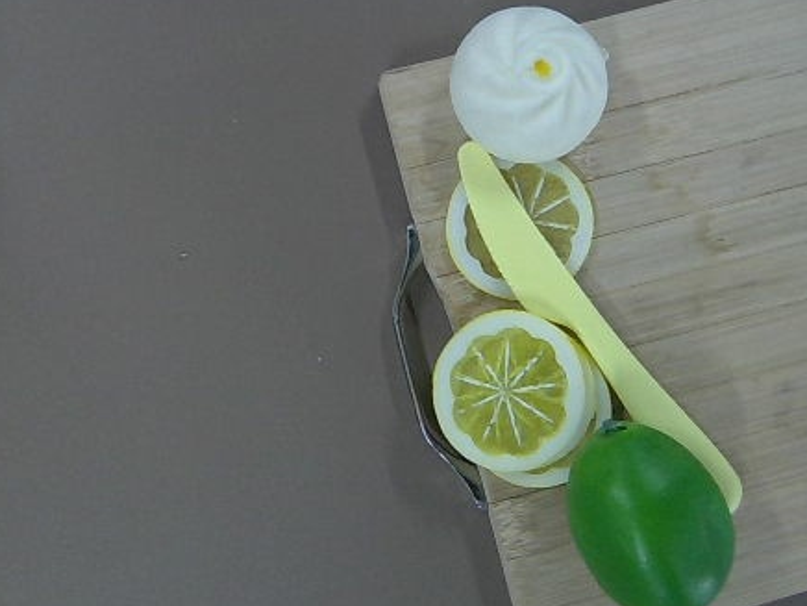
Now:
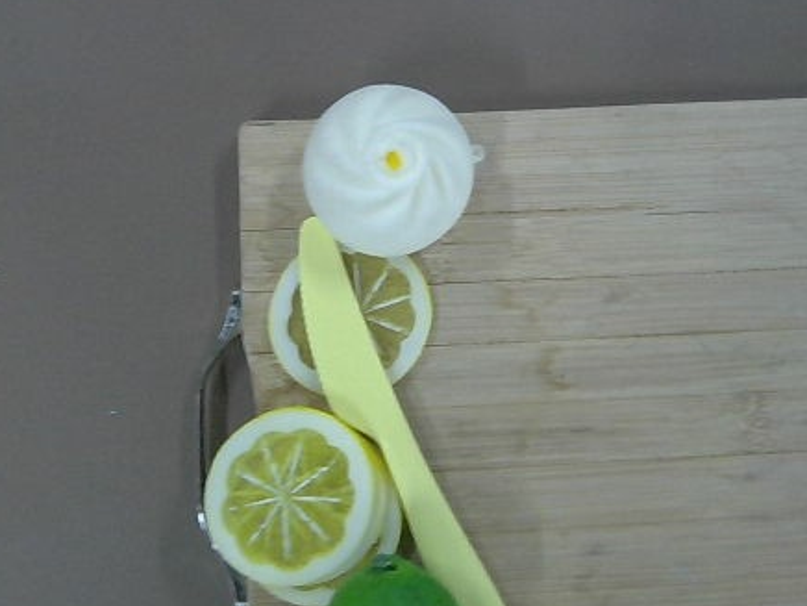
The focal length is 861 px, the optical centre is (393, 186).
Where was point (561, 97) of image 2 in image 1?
out of view
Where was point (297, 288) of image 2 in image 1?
[467, 208]
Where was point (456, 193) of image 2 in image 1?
[598, 89]
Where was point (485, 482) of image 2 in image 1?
[673, 349]
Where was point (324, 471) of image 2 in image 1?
[535, 362]
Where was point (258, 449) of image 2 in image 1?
[471, 354]
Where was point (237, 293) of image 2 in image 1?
[412, 227]
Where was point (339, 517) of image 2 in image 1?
[557, 401]
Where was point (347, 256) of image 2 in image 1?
[504, 172]
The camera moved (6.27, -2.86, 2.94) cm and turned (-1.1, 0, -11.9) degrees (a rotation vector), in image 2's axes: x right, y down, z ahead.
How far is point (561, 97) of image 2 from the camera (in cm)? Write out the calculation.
Match in image 1: out of view, so can't triangulate
Depth ≈ 34.1 cm
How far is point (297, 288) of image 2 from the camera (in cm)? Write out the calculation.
Match in image 1: (467, 208)
Lens distortion: small
With the camera's turn undone = (467, 208) rotated by (1.1, 0, 11.9) degrees = (463, 206)
Shift in x = 463 - 297 = 166 px
Pixels from centre = 463 - 393 = 70 px
Depth = (focal length * move right - pixels from centre * move ahead) / shift = (861 * 6.27 - 70 * 2.94) / 166 = (5398.47 - 205.8) / 166 = 5192.67 / 166 = 31.3 cm
